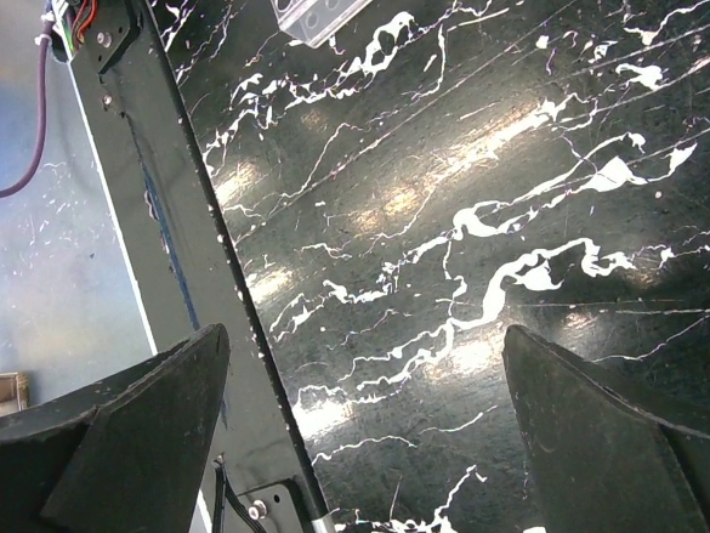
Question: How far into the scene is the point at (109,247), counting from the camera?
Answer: About 0.471 m.

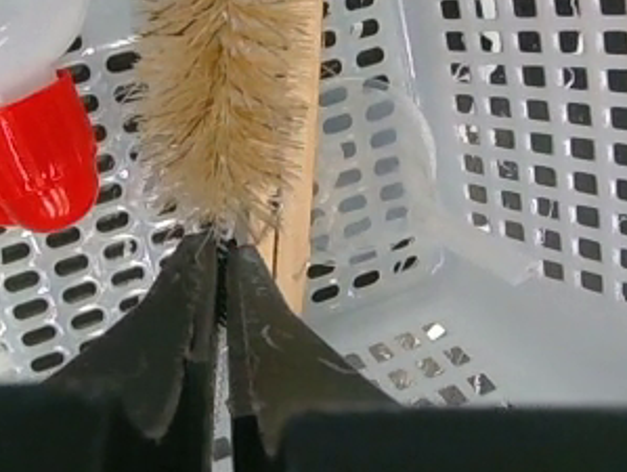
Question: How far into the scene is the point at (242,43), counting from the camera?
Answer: About 0.111 m.

